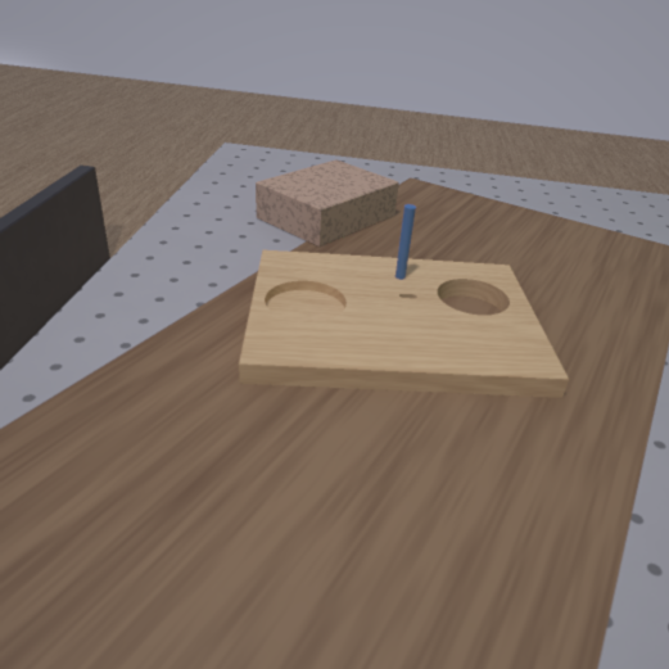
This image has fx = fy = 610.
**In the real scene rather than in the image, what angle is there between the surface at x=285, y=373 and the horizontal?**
Approx. 89 deg

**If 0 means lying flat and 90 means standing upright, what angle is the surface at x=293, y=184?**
Approx. 0 deg

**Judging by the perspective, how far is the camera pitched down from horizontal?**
Approx. 33 deg

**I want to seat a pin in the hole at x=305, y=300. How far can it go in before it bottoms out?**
Approx. 0.6 cm

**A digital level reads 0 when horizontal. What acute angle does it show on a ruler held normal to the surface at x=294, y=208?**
Approx. 0 deg

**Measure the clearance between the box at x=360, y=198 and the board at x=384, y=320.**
Approx. 3.2 cm

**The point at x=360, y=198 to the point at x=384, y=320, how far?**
Approx. 13.5 cm

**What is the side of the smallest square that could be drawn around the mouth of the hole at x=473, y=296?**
Approx. 4.1 cm

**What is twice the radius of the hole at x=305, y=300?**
Approx. 4.3 cm

